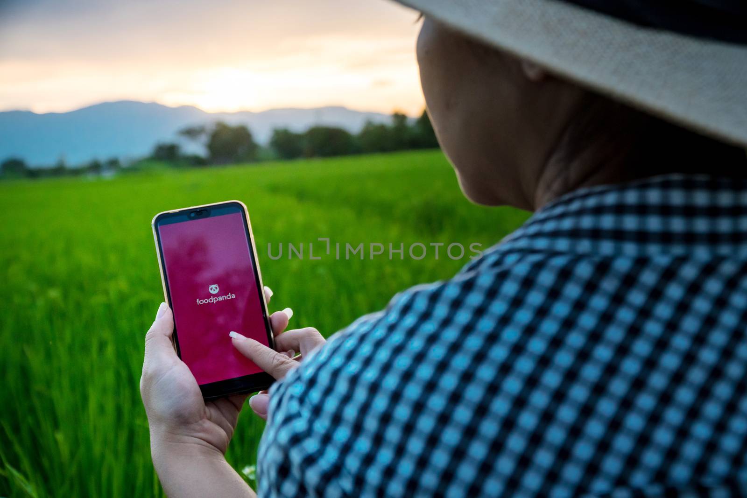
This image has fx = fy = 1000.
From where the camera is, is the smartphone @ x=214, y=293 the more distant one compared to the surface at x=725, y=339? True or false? true
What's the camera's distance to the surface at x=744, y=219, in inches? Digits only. 19.6
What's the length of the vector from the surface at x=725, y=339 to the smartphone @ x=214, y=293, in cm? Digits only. 41.5
